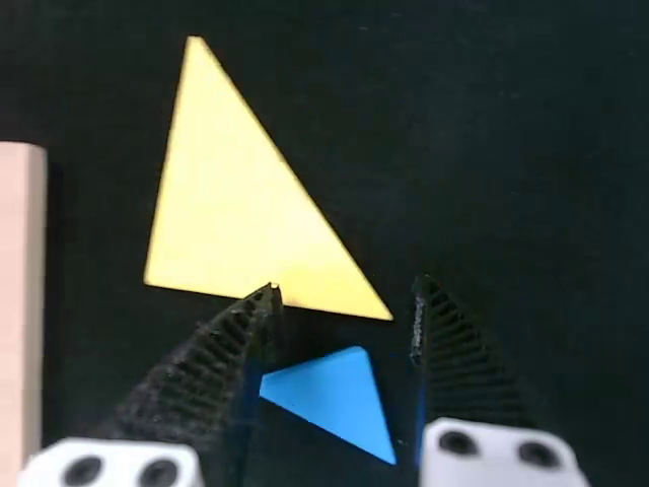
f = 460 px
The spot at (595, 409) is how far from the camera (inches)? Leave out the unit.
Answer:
5.7
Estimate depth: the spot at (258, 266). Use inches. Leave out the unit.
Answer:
5.4
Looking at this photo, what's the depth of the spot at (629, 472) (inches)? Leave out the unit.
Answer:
5.7
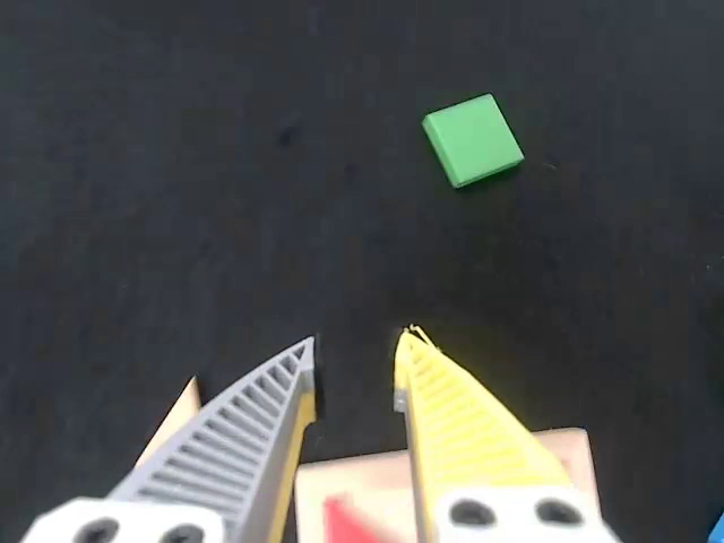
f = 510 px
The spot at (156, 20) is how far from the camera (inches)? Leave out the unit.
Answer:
8.8
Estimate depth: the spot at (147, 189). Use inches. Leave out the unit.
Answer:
8.1
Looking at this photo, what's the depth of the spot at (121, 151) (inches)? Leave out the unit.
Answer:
8.2
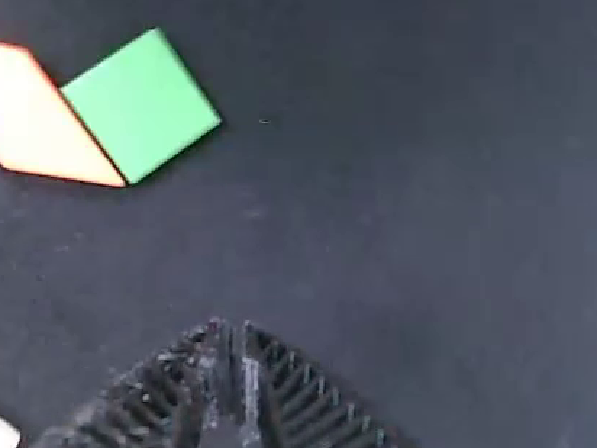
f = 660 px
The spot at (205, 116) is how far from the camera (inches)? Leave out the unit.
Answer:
8.7
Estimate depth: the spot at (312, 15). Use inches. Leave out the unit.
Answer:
9.4
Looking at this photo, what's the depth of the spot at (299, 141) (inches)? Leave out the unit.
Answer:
9.4
